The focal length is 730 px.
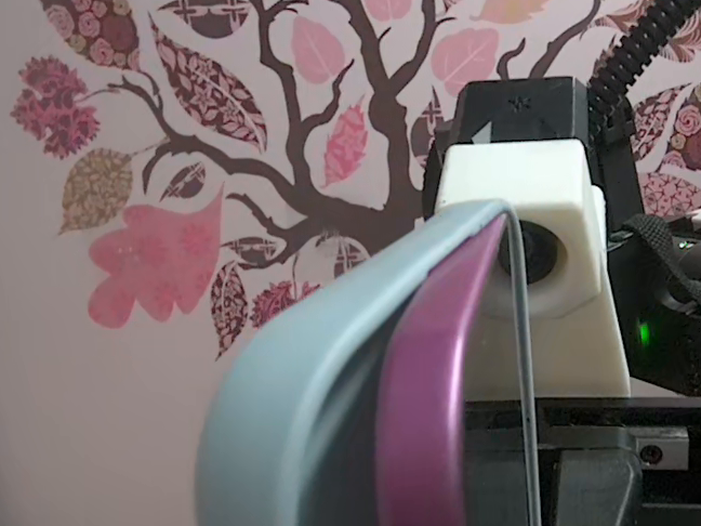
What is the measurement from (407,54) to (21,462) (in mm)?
586

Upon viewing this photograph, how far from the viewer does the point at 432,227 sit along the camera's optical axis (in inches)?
3.71

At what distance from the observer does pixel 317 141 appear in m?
0.720

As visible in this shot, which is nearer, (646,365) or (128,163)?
(646,365)

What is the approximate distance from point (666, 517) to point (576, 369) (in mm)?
44

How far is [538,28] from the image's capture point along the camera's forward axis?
648 millimetres

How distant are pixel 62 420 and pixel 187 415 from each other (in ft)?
0.449

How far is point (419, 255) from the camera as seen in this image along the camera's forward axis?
82mm

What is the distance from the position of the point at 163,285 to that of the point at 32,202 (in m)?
0.144

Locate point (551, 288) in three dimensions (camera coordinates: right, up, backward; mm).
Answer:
(43, -5, -147)

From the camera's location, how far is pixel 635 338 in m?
0.281

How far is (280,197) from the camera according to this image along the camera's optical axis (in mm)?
740

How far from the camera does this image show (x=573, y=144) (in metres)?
0.145

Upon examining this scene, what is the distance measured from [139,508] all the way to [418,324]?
2.794ft

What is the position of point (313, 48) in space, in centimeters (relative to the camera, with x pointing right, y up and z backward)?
(-2.6, 18.6, -70.3)

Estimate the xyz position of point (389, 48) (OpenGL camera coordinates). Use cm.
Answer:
(4.3, 18.6, -68.5)

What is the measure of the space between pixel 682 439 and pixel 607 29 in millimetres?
536

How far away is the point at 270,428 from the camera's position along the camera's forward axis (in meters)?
0.065

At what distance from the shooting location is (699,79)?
0.620 metres
